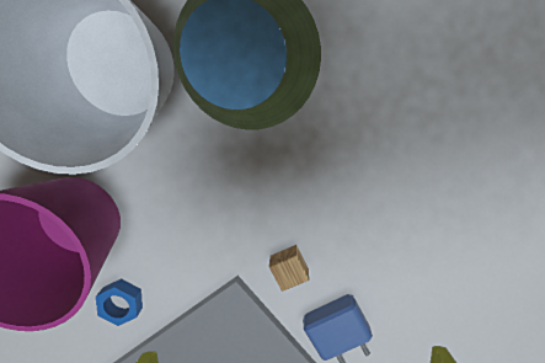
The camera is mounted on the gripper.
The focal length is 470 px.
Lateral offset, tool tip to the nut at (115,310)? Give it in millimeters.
About 124 millimeters to the left, I think.
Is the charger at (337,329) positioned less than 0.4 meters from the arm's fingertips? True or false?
True
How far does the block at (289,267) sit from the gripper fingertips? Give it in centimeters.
approx 16.7 centimeters
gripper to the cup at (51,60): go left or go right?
Left, as far as I can tell.
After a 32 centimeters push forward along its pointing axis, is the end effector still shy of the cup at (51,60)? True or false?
False
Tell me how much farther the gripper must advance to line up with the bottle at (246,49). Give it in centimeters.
3.6 centimeters from the fingertips.
